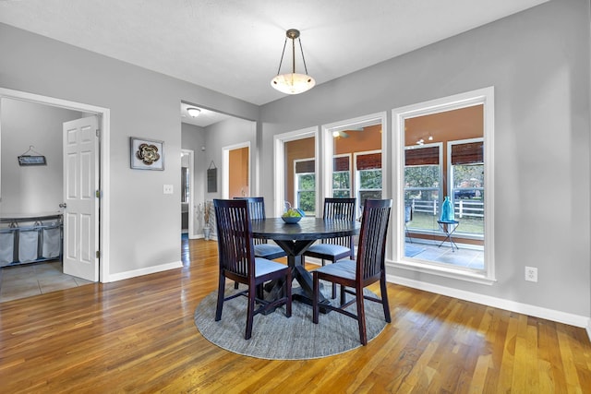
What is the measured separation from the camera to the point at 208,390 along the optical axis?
142 cm

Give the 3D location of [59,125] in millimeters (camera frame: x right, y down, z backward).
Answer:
(-3933, -1201, -4492)

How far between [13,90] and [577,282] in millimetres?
5266

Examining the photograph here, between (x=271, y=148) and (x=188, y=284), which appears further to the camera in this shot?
(x=271, y=148)

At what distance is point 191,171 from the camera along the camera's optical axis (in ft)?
20.8

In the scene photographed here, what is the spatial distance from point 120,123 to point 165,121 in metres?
0.56

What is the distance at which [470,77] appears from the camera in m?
2.65

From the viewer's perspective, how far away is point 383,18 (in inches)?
97.9

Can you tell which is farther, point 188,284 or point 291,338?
point 188,284

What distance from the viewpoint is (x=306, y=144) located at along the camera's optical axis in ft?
14.2

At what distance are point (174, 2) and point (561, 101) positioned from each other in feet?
10.9

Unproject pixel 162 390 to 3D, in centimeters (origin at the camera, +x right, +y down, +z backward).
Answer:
(-70, 102, -142)

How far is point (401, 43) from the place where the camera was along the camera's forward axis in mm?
2891

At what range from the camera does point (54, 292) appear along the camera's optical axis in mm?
2854

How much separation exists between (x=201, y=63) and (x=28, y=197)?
3522 mm

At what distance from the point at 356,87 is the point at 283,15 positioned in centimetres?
143

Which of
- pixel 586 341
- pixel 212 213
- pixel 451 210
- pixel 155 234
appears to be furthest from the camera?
pixel 212 213

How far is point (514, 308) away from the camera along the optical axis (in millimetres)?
2393

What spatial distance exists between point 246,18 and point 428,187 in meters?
2.64

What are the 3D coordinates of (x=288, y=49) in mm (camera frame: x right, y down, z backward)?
(-78, -1660, -3027)

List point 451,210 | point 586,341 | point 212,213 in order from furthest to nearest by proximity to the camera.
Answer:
1. point 212,213
2. point 451,210
3. point 586,341

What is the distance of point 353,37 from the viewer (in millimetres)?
2770

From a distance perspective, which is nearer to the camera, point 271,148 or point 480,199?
point 480,199
